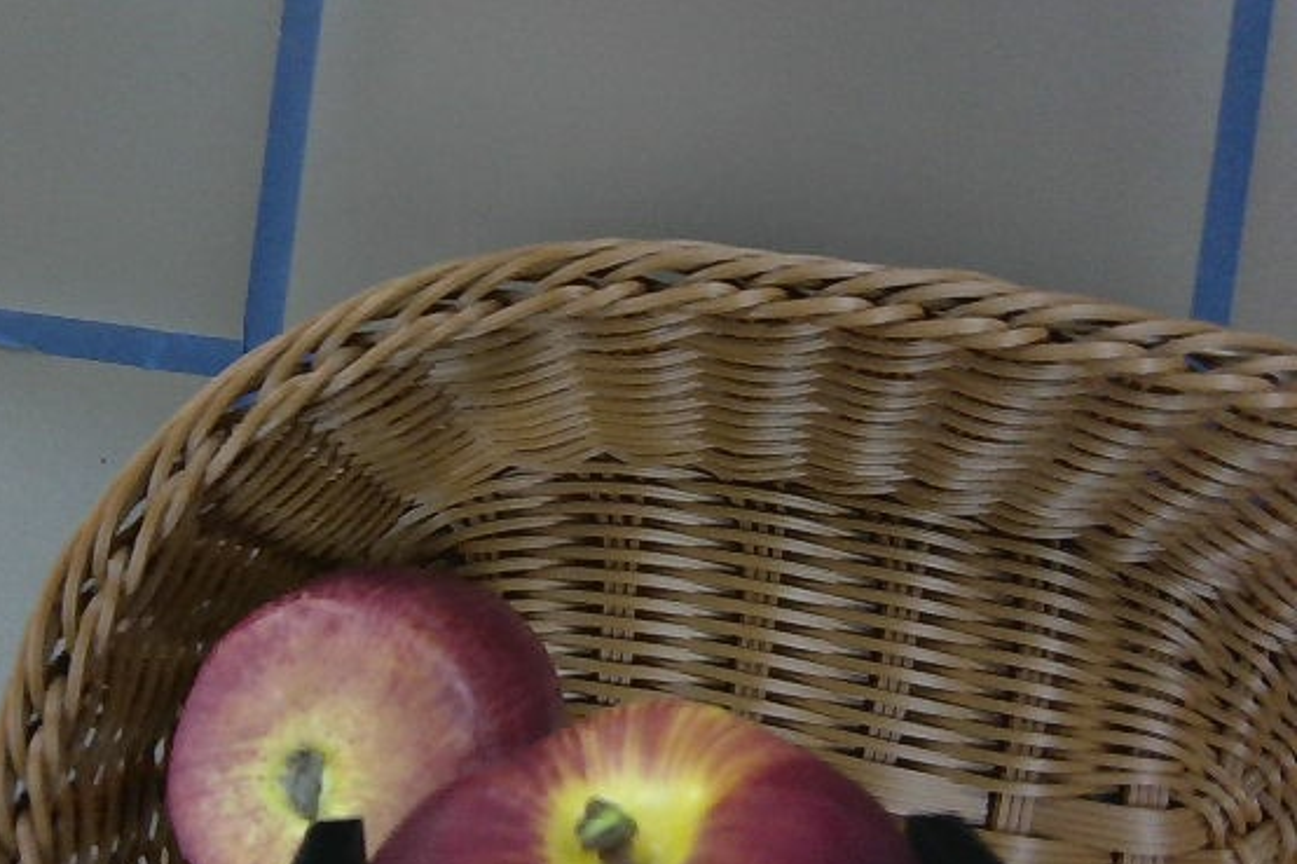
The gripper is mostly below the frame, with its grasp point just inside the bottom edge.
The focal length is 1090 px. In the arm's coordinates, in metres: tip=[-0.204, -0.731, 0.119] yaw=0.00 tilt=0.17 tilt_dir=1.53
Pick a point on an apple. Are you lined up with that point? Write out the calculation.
Apple: pixel (378, 682)
Where the gripper would land: (633, 860)
Offset right in the picture ≈ -0.043 m
Offset up in the picture ≈ 0.022 m
Picture right, in the arm's axes = (cos(yaw), sin(yaw)) = (cos(0.00), sin(0.00)) = (1.000, 0.000)
Picture up, in the arm's axes = (-sin(yaw), cos(yaw)) = (0.000, 1.000)
Move = offset right * picture right + offset up * picture up = -0.043 * (1.000, 0.000) + 0.022 * (0.000, 1.000) = (-0.043, 0.022) m
Target = tip + move = (-0.204, -0.731) + (-0.043, 0.022) = (-0.247, -0.709) m
Length of the move = sqrt((-0.043)^2 + 0.022^2) = 0.048 m
Lined up (within 0.02 m)? 0.048 >= 0.02, so no
